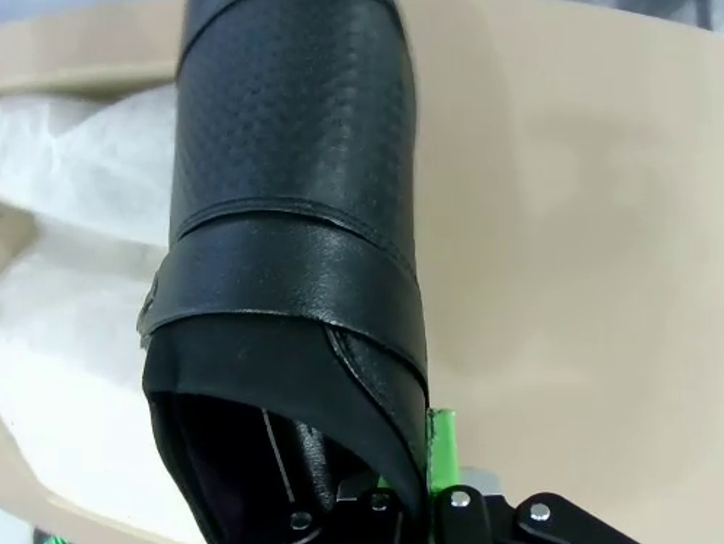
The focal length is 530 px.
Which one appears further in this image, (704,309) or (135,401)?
(704,309)

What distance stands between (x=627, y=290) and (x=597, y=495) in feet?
0.600

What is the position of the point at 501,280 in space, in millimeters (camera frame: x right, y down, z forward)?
(103, 6, 381)

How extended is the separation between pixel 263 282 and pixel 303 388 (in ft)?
0.071

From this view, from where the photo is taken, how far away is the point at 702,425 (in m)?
0.367

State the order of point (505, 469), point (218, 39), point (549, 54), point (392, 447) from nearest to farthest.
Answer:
1. point (392, 447)
2. point (218, 39)
3. point (549, 54)
4. point (505, 469)

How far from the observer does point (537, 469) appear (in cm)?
40.1

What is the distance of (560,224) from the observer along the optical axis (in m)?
0.366

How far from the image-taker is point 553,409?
39.0 centimetres

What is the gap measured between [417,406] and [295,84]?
0.076m

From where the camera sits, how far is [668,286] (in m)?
0.357

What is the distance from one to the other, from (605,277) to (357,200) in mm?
313

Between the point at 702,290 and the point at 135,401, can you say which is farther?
the point at 702,290

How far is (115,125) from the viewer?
0.303m

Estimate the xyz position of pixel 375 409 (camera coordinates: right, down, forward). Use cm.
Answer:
(0.2, 2.6, 9.7)

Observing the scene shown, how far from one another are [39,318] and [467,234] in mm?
323

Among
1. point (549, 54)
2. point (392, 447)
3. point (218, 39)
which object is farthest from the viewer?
point (549, 54)

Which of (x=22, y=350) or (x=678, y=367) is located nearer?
(x=22, y=350)

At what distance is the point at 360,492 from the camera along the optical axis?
0.104m

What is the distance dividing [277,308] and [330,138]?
4.1cm

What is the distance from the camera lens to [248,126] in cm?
11.3

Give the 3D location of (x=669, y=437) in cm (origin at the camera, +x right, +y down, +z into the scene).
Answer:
(25.8, 14.0, 37.5)

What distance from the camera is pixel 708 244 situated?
34.5 cm
